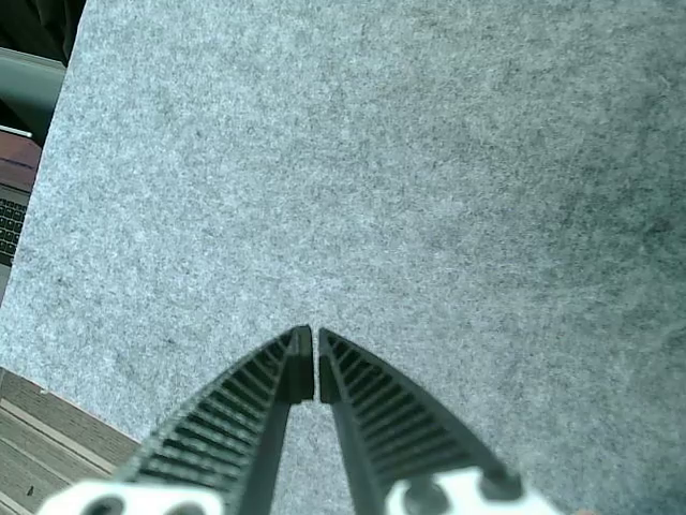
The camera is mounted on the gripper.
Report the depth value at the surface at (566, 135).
26.5 centimetres

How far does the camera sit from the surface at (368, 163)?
29.9 centimetres

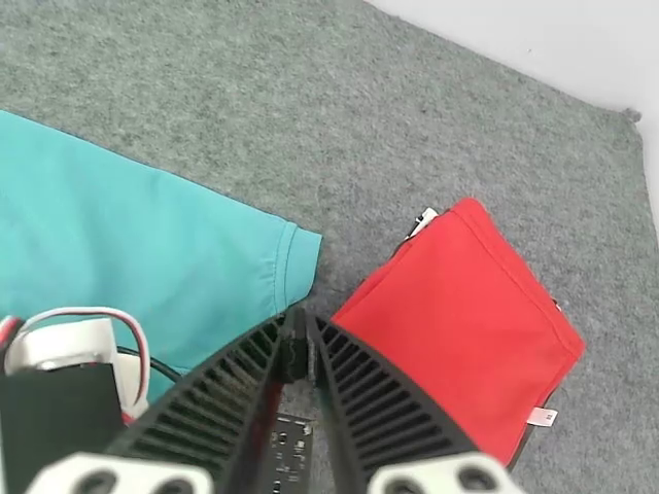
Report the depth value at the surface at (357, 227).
39.4 centimetres

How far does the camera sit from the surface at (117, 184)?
33.1 centimetres

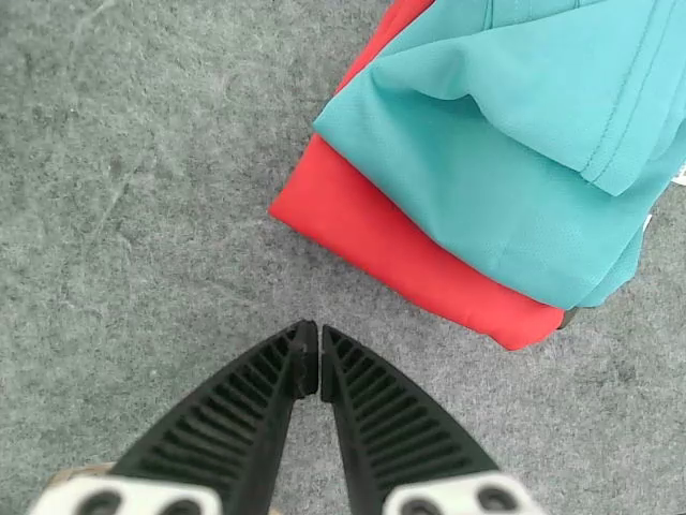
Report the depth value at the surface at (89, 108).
23.4 centimetres

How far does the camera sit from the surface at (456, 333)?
28.3 centimetres

